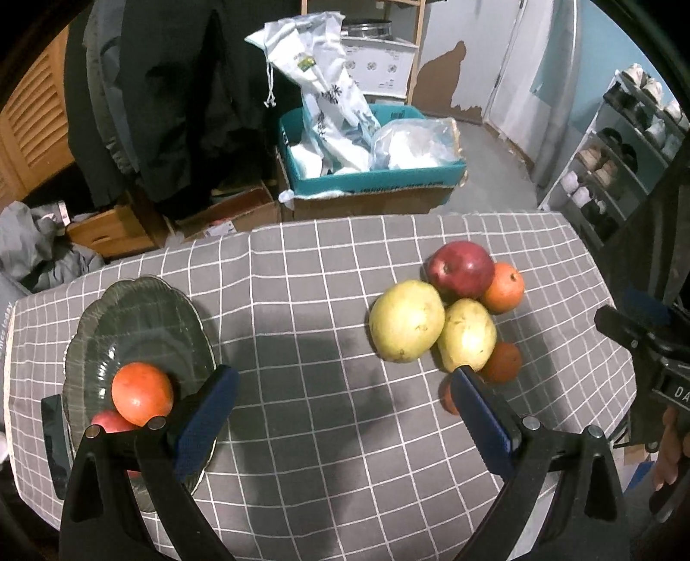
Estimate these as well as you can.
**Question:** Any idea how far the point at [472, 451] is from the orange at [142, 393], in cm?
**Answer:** Around 32.6 cm

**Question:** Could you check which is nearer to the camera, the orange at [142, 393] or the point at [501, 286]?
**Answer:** The orange at [142, 393]

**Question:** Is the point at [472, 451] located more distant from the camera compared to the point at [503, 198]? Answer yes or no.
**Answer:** No

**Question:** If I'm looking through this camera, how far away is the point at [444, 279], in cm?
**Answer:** Around 26.8 cm

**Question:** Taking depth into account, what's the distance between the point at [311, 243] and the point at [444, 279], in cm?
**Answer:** Around 15.6 cm

